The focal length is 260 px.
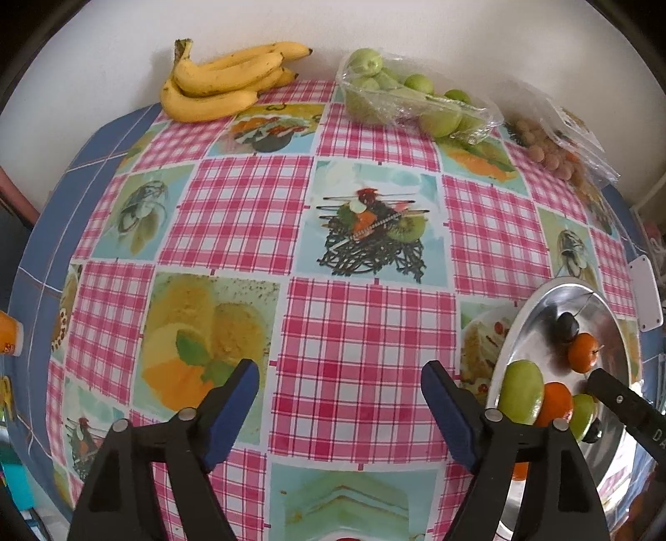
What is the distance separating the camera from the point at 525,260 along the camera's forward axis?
19.0 cm

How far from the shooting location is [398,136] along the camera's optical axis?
24.8cm

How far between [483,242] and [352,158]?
14.2cm

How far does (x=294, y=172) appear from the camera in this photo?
8.72 inches

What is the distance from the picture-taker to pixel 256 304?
17.2 centimetres

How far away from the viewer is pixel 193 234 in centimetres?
19.7

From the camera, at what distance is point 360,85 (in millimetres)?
221

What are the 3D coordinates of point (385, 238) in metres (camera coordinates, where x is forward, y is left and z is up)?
(0.195, -0.041, 0.025)

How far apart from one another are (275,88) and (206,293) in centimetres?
31.6

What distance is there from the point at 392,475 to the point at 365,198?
21.2cm

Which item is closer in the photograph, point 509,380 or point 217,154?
point 509,380

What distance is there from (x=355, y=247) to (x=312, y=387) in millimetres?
105

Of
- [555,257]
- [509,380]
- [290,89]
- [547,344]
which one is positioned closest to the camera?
[509,380]

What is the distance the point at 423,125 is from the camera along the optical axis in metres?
0.237

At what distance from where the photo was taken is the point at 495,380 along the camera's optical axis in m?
0.120

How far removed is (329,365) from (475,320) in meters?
0.113

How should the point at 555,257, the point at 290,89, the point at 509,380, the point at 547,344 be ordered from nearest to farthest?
1. the point at 509,380
2. the point at 547,344
3. the point at 555,257
4. the point at 290,89

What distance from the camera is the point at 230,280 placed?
0.587 feet

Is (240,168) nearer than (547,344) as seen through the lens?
No

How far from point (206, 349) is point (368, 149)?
22.8cm

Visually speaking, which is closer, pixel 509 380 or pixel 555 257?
pixel 509 380

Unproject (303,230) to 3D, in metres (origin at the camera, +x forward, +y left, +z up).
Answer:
(0.197, 0.023, 0.031)

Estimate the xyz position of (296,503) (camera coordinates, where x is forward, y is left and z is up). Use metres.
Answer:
(0.114, 0.025, -0.151)
